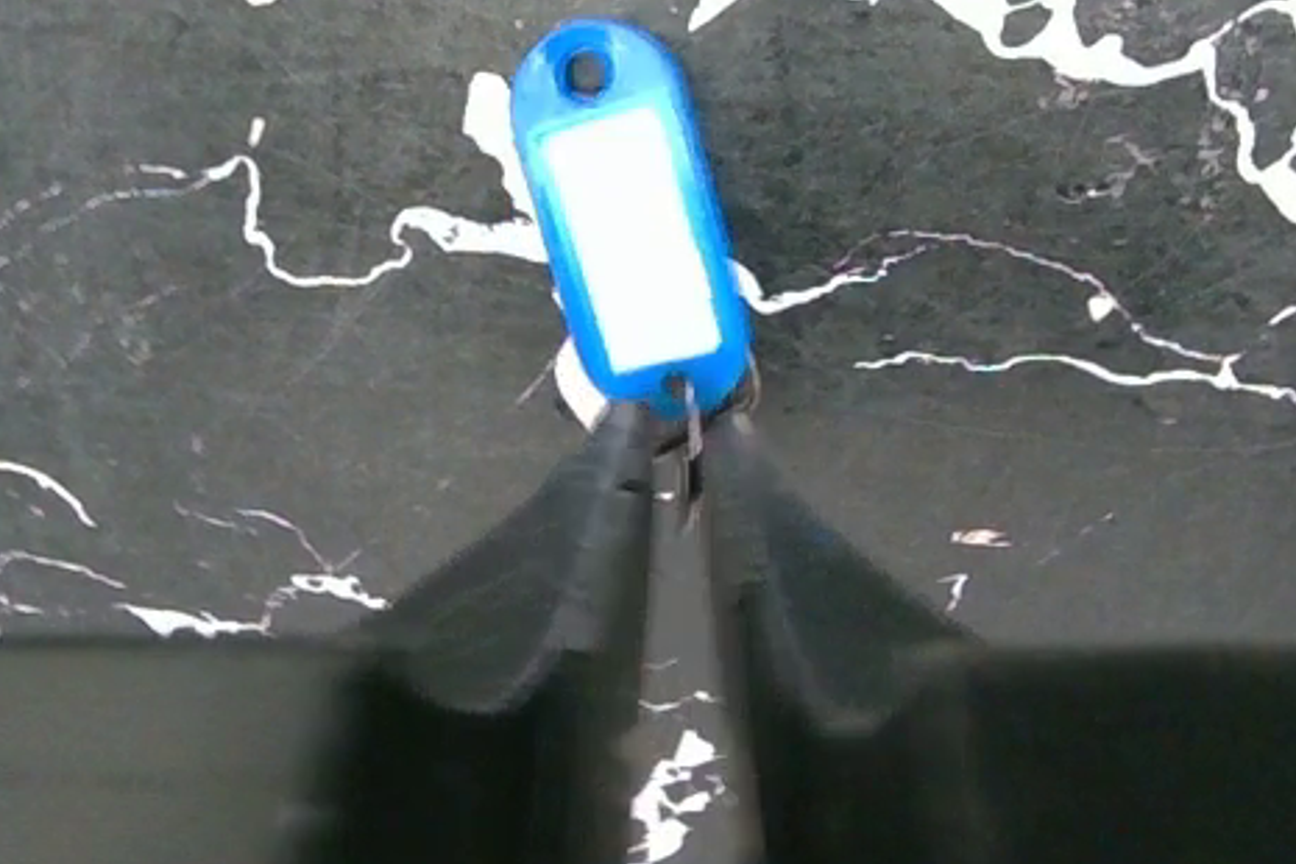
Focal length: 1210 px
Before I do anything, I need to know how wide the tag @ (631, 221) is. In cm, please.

Approximately 2.1 centimetres.

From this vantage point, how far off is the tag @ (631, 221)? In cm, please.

14.1 centimetres.

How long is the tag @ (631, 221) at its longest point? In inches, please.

Probably 1.9 inches.

